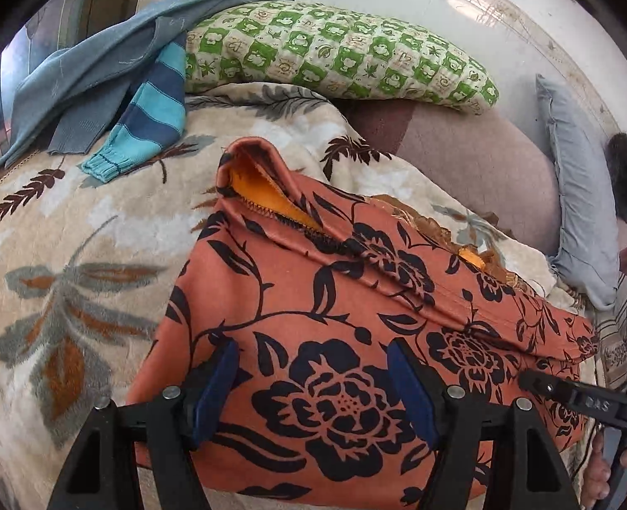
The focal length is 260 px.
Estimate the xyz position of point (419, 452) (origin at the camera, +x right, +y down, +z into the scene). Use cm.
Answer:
(5.4, 9.7, 9.1)

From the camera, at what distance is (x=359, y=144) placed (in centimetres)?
34.1

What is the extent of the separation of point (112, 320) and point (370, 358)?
0.502 ft

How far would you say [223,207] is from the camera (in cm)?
14.9

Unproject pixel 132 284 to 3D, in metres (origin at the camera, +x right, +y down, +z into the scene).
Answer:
(-0.117, 0.017, 0.134)

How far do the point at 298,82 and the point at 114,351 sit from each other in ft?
1.244

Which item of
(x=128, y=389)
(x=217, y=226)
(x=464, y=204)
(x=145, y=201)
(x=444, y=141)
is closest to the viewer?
(x=128, y=389)

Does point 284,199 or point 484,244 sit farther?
point 484,244

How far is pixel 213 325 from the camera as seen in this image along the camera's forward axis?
0.365 ft

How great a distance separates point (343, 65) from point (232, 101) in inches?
6.60

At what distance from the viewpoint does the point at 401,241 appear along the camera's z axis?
177 mm

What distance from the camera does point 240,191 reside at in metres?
0.151

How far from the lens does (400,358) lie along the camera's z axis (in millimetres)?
97

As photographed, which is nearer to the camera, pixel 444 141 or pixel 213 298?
pixel 213 298

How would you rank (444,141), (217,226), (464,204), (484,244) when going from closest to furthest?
(217,226) → (484,244) → (444,141) → (464,204)

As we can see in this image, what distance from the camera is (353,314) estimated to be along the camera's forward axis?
0.453 feet

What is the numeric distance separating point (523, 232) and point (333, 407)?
579 mm

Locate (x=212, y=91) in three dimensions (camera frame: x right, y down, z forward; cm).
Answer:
(-15.1, -25.2, 30.7)

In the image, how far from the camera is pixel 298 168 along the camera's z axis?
0.247m

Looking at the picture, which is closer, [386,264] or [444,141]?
[386,264]

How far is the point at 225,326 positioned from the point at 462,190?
476mm

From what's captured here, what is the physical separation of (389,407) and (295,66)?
0.391 metres

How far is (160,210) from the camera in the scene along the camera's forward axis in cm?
17.6
